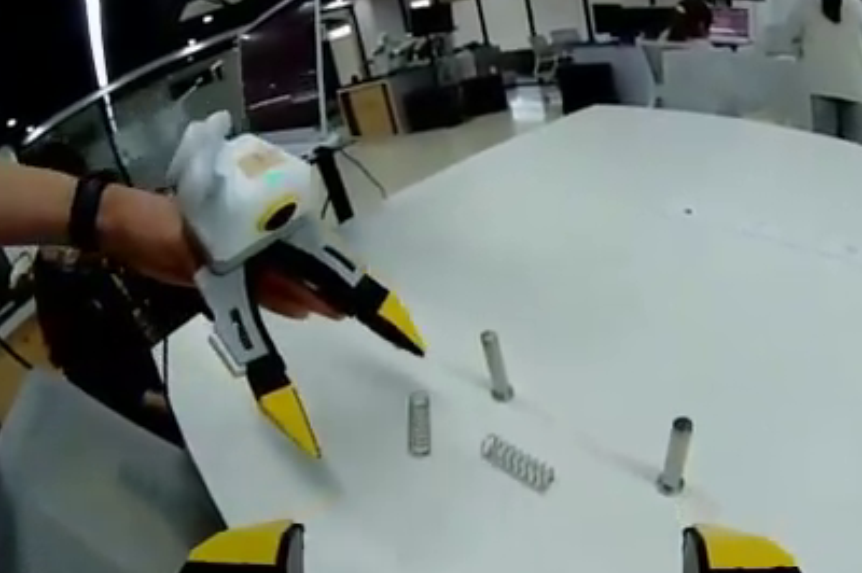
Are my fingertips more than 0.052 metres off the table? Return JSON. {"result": true}
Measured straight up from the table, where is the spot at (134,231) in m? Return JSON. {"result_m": 0.199}
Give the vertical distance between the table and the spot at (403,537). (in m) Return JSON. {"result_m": 0.000}
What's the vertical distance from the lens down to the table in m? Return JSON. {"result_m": 0.242}
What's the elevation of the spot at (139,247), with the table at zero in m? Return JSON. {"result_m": 0.187}
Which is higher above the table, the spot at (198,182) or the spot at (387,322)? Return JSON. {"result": "spot at (198,182)"}
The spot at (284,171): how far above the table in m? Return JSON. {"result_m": 0.200}
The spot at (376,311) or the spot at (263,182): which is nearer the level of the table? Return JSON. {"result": "spot at (376,311)"}
